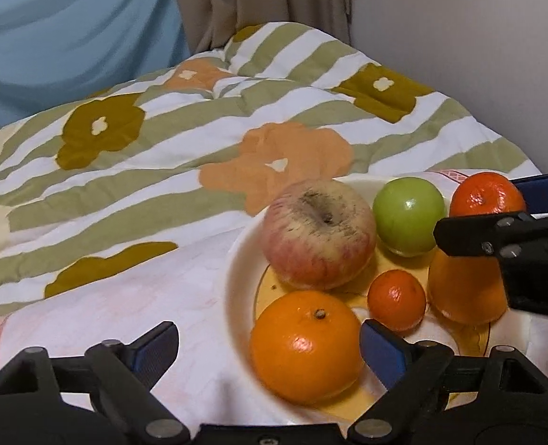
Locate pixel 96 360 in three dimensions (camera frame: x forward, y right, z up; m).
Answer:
(0.087, -0.051, -0.039)

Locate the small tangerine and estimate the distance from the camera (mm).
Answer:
(396, 299), 192 mm

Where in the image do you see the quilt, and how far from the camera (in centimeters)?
(109, 164), 69.7 centimeters

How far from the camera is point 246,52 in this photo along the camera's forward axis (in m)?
0.994

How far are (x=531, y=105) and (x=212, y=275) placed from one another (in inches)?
34.64

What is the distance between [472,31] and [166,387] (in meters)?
1.032

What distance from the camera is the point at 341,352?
0.164 m

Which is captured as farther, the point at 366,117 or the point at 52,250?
the point at 366,117

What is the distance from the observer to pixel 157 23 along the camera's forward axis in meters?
1.158

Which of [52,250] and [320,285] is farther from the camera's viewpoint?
[52,250]

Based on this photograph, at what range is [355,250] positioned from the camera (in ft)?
0.648

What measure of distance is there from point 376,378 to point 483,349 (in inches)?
2.93

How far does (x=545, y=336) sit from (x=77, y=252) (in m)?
0.662

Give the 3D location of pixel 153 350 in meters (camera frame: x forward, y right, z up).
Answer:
(0.117, -0.044, -0.046)

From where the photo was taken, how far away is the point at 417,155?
0.597m

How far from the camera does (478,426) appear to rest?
53 mm

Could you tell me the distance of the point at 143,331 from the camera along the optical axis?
0.233 meters

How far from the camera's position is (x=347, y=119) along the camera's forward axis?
692mm

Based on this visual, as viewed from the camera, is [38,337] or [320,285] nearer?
[320,285]
